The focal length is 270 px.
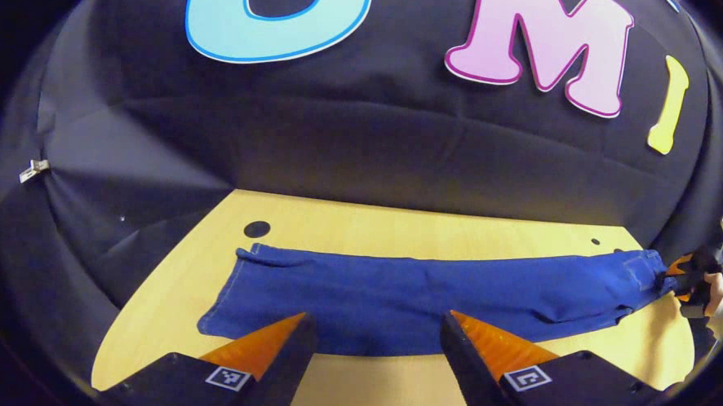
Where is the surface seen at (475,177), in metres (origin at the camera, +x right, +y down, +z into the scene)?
(0.203, -0.052, 0.433)

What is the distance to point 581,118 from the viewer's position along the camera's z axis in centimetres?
31.2

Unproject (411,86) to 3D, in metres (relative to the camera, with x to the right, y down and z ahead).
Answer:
(0.068, -0.188, 0.330)

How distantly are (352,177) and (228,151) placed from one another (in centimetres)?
25.3

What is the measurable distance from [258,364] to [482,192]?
47.4 cm

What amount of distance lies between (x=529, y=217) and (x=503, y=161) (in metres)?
0.20

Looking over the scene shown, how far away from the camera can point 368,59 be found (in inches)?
12.09

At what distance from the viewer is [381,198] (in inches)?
19.80

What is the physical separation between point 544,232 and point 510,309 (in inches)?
10.94

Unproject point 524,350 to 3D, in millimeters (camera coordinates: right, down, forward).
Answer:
(72, 77, 83)

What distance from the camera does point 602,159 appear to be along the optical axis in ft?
1.17

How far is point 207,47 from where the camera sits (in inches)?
11.29

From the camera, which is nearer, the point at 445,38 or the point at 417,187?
the point at 445,38

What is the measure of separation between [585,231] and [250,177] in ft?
2.66

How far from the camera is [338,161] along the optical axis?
0.45m

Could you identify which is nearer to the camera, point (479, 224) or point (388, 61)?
point (388, 61)

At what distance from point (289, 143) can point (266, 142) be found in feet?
0.14

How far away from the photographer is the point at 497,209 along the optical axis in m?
0.49

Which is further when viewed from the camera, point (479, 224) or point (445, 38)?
point (479, 224)

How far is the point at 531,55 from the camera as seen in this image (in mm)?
259

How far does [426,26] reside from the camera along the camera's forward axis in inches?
10.49
